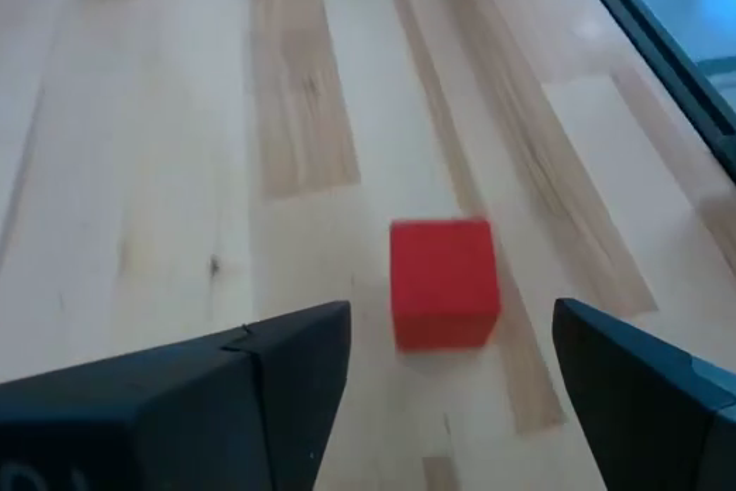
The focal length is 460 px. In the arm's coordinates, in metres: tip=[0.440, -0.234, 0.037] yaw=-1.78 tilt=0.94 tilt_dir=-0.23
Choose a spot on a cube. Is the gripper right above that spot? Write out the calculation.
Cube: at (444, 282)
Where the gripper would land: (441, 370)
Error right in the picture: about -0.001 m
Error up in the picture: about 0.014 m
Picture right, in the arm's axes = (cos(yaw), sin(yaw)) = (cos(-1.78), sin(-1.78)) = (-0.208, -0.978)
Picture up, in the arm's axes = (-sin(yaw), cos(yaw)) = (0.978, -0.208)
Move = error right * picture right + error up * picture up = -0.001 * (-0.208, -0.978) + 0.014 * (0.978, -0.208) = (0.014, -0.002) m
New position = tip + move = (0.440, -0.234) + (0.014, -0.002) = (0.454, -0.236) m
Distance to move = sqrt(0.014^2 + (-0.002)^2) = 0.014 m
Lined up (within 0.02 m)? 0.014 < 0.02, so yes
